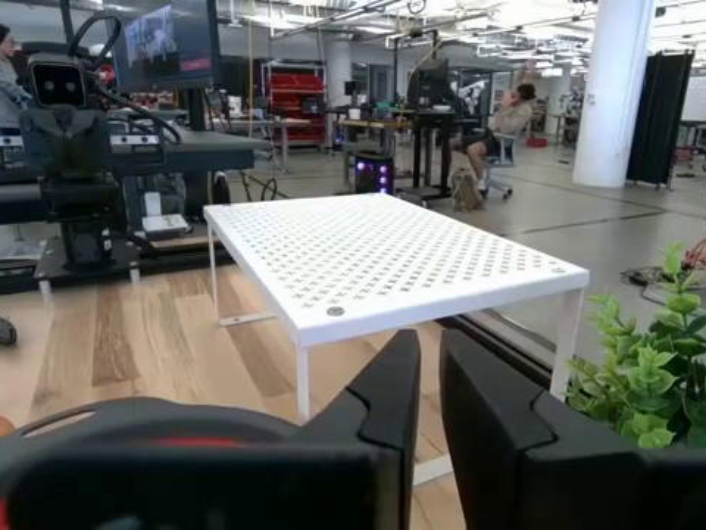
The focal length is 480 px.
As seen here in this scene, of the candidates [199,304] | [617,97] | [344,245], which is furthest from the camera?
[617,97]

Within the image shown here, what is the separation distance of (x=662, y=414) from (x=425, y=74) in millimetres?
5361

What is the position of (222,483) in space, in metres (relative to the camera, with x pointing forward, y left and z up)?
(0.037, 0.010, -0.016)

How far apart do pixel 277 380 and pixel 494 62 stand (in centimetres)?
590.2

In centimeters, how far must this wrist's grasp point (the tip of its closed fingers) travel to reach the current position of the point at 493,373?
2.9

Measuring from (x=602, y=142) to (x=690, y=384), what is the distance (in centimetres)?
678.9

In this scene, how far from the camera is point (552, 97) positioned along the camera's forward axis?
239.46 inches

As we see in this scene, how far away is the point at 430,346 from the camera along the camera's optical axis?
20.29 inches

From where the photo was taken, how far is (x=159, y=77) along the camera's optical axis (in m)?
1.154

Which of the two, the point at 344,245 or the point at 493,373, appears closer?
the point at 493,373

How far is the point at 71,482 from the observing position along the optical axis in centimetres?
3.7

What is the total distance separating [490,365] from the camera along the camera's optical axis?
0.273 ft

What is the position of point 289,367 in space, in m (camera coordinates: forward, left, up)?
(0.476, 0.062, -0.101)

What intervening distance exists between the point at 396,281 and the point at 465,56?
5723 millimetres

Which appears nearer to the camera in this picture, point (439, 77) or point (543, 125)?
point (439, 77)

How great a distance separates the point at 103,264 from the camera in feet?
2.270

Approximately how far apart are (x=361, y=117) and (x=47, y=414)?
5503 mm

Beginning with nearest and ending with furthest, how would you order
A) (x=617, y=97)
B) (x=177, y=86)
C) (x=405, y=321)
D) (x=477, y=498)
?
(x=477, y=498), (x=405, y=321), (x=177, y=86), (x=617, y=97)

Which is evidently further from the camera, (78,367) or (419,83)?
(419,83)

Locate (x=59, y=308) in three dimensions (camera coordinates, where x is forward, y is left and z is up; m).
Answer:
(0.605, 0.356, -0.053)

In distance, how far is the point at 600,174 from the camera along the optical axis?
612.7 centimetres

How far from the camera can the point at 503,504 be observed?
0.064 meters

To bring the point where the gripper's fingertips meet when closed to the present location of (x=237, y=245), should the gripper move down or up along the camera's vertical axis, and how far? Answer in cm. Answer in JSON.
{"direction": "up", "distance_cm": 3.5}

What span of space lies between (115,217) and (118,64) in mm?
861

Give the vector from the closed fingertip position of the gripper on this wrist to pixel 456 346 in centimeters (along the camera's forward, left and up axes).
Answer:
(-1.5, -0.3, 0.3)

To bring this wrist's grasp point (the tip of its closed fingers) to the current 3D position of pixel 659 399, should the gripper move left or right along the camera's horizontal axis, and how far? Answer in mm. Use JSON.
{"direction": "right", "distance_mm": 124}

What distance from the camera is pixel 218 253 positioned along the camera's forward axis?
0.774 metres
